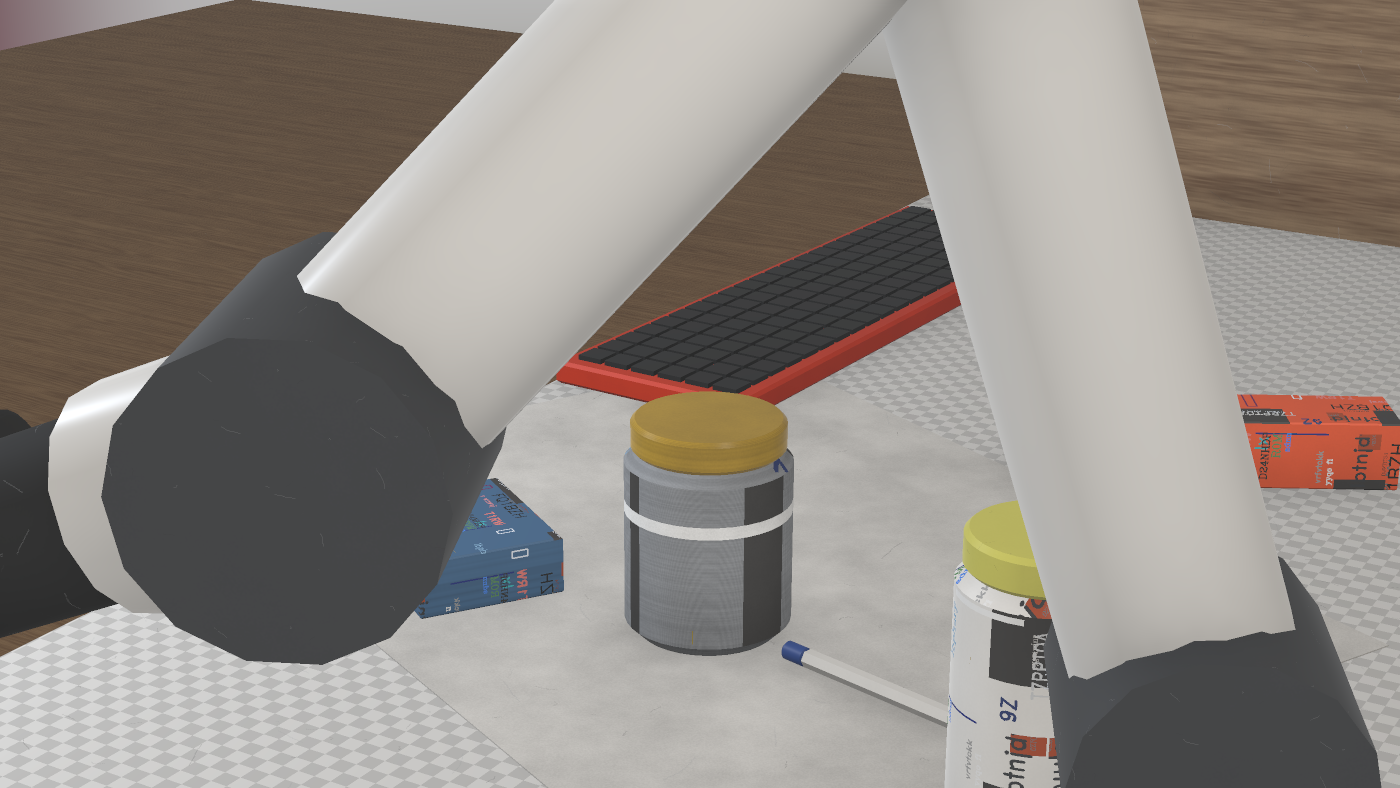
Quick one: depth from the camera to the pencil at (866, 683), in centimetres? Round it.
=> Approximately 97 cm.
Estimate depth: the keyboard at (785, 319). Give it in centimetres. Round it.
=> 142 cm or so.
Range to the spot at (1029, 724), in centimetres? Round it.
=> I'd say 80 cm.
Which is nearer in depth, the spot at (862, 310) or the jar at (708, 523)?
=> Pretty sure it's the jar at (708, 523).
